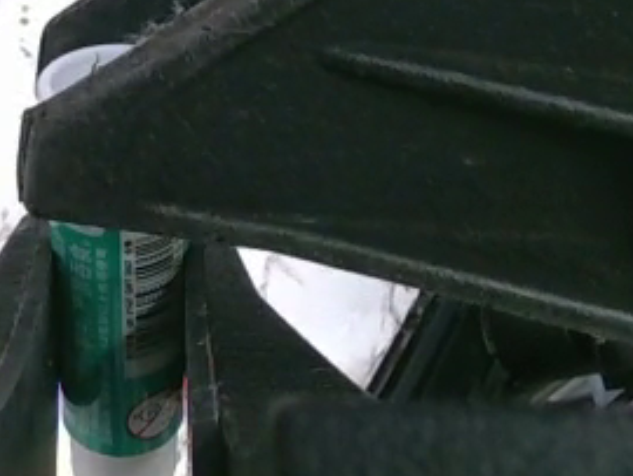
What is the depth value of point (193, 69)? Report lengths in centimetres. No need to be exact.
9 centimetres
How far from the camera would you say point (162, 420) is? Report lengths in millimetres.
133 millimetres
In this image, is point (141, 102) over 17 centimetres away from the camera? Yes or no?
No
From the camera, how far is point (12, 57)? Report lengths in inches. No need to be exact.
16 inches
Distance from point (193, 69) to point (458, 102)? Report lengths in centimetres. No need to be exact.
3 centimetres
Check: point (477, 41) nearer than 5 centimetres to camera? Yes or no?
No
